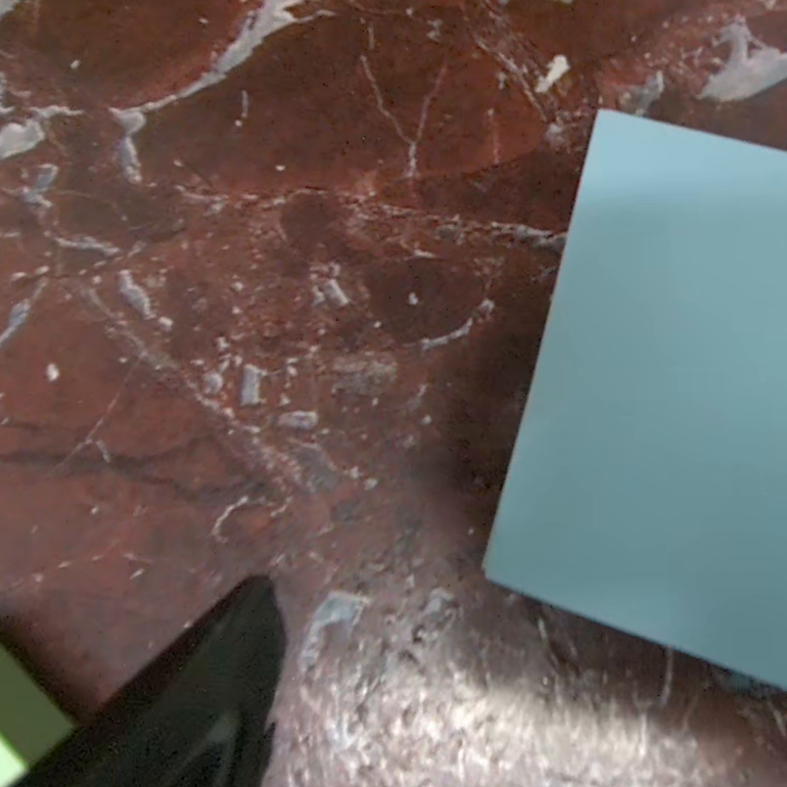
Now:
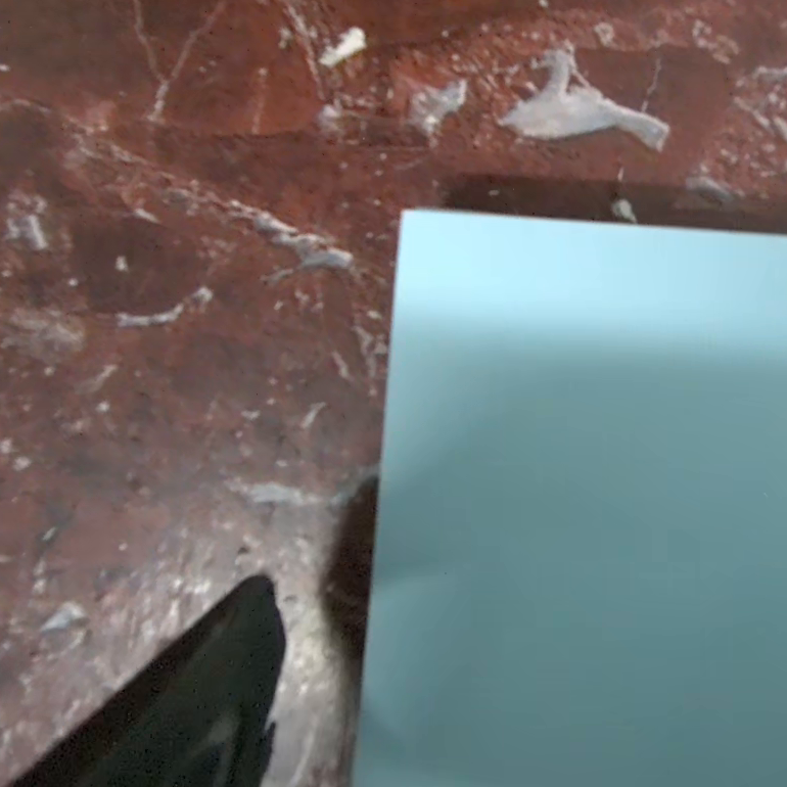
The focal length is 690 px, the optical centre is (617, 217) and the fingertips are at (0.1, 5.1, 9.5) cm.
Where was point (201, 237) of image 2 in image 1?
[474, 259]
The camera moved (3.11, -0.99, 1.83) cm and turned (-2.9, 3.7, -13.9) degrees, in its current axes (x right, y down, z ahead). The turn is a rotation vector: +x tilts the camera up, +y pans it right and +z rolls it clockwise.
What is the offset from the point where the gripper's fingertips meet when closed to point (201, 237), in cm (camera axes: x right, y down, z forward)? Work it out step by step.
In image 1: (474, 259)
Lens distortion: small
Without the rotation = (474, 259) rotated by (2.9, -3.7, 13.9) degrees = (426, 183)
Shift in x = 426 - 201 = 225 px
Pixels from centre = 426 - 617 = -191 px
Depth = (focal length × move right - pixels from centre × move ahead) / shift = (690 × 3.11 - (-191) × 1.83) / 225 = (2145.9 - (-349.53)) / 225 = 2495.43 / 225 = 11.1 cm
Right of the camera = (x - centre x) × depth / focal length = (201 - 617) × 11.1 / 690 = -6.7 cm
Down from the camera = (y - centre y) × depth / focal length = (237 - 217) × 11.1 / 690 = 0.3 cm
Offset = (right, down, depth) - fingertips = (-6.7, 0.3, 11.1) - (0.1, 5.1, 9.5) = (-6.8, -4.8, 1.6) cm
Would closing now pinch that exact spot? no
